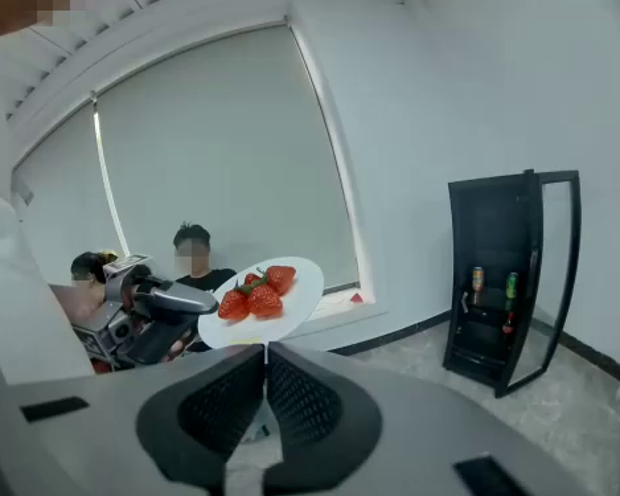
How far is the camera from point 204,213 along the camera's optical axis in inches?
47.36

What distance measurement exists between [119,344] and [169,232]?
130.6 centimetres

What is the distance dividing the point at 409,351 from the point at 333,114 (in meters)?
1.678

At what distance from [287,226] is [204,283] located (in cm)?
63.6

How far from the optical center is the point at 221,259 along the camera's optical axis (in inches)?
50.42

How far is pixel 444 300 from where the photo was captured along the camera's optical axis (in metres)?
1.463

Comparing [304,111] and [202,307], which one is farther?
[304,111]

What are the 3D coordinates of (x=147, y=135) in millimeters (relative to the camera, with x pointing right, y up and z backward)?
(-1119, 822, -1016)

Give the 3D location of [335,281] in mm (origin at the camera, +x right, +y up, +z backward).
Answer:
(182, -235, -1432)

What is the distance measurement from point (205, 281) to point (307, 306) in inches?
41.70

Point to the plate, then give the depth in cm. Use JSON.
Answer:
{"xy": [307, 292], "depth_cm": 19.1}

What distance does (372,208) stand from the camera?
121.9cm

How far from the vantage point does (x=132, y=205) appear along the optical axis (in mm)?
1089

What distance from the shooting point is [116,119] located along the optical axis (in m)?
0.923

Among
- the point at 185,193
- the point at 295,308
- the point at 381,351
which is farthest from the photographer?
the point at 381,351

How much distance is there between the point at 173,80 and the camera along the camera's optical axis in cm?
96.5

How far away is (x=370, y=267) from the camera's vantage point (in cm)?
129.0

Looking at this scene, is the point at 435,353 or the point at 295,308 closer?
the point at 295,308
